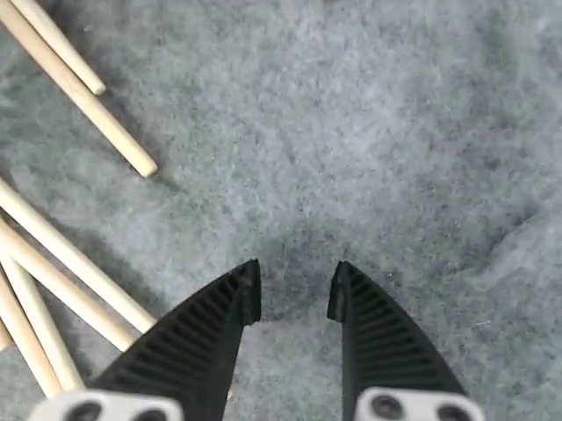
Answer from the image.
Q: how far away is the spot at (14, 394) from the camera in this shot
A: 5.1 inches or so.
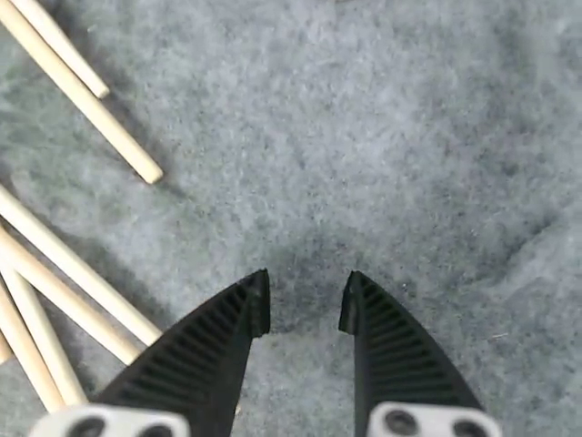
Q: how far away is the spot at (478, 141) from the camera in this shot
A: 5.4 inches or so.
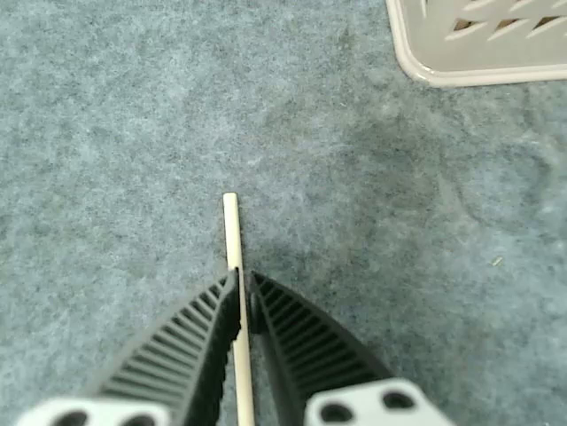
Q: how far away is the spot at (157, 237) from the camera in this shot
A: 5.6 inches or so.
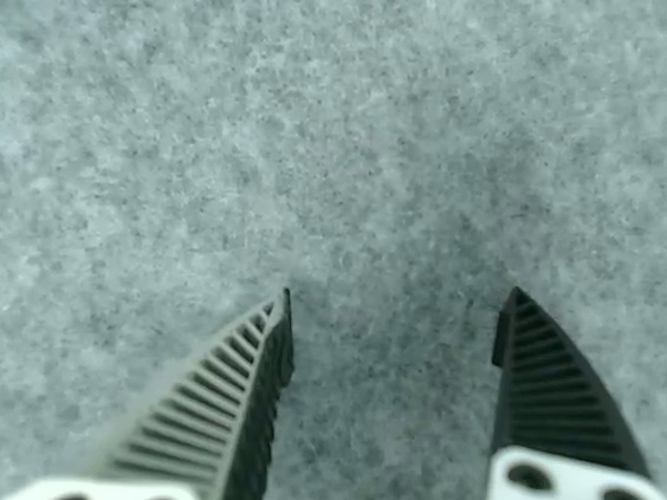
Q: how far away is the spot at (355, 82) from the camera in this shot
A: 4.4 inches or so.
